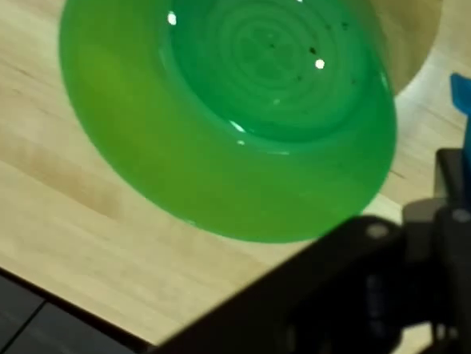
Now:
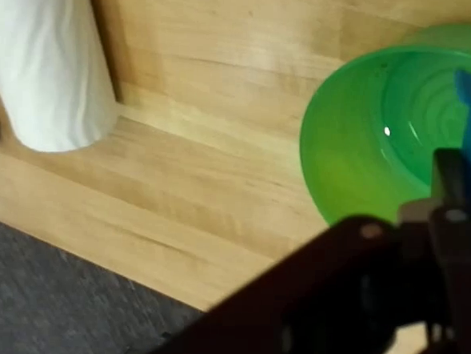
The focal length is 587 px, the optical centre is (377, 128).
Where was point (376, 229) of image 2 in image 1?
on the gripper
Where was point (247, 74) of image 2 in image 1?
out of view
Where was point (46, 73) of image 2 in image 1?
out of view
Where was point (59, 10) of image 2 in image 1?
out of view
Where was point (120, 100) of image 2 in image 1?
out of view
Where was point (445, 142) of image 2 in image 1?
[234, 62]
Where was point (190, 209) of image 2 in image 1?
out of view
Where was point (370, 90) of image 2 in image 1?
out of view
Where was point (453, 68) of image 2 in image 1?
out of view
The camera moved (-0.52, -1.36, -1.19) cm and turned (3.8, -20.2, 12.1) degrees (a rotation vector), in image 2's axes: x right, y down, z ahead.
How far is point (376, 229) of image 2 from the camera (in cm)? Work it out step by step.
Same point in image 1: it moves with the camera, so can't triangulate
Estimated depth ≈ 11.9 cm
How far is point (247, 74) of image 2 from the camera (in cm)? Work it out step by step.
Same point in image 1: out of view, so can't triangulate
Estimated depth ≈ 29.8 cm
